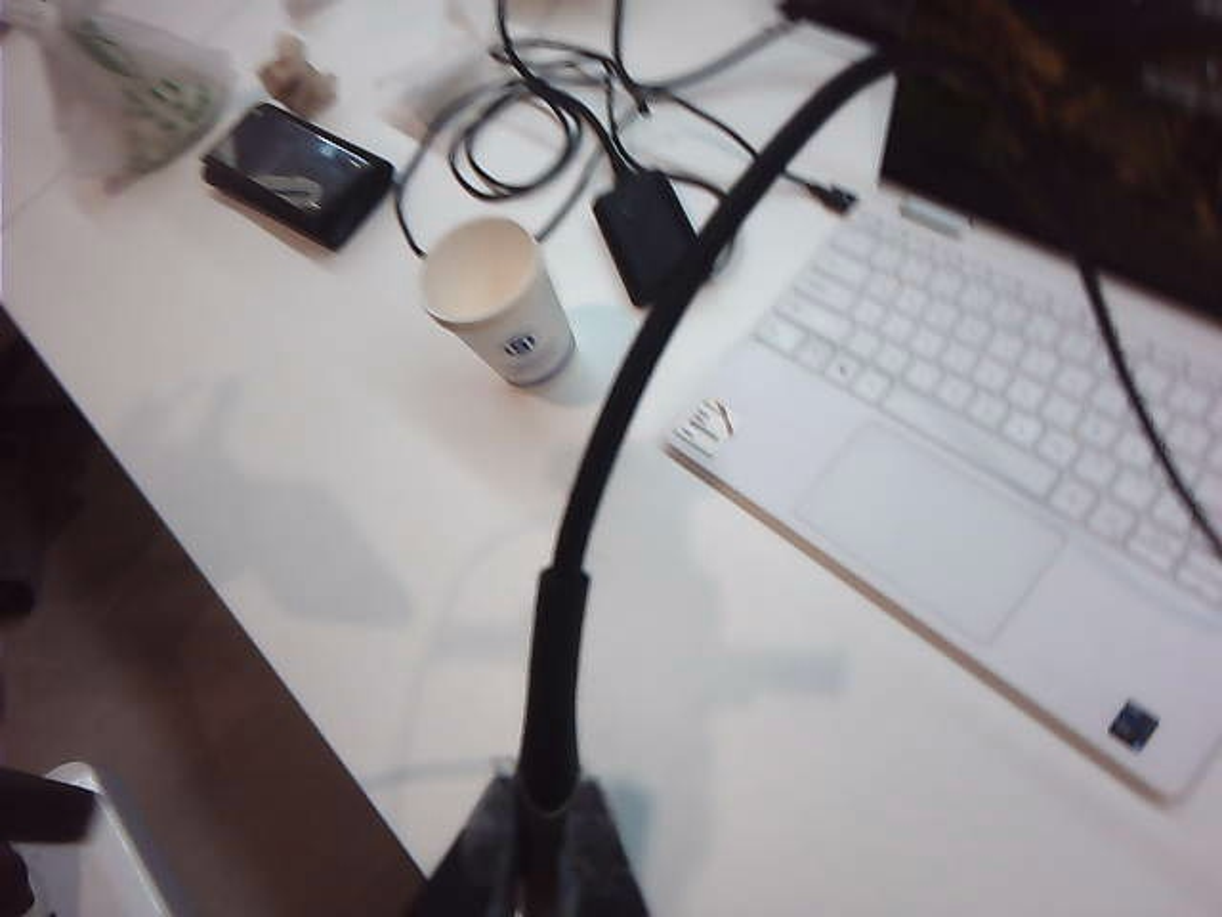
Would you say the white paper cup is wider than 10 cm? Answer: Nope.
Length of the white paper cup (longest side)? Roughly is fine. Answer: ~10 cm.
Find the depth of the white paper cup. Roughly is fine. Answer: ~50 cm.
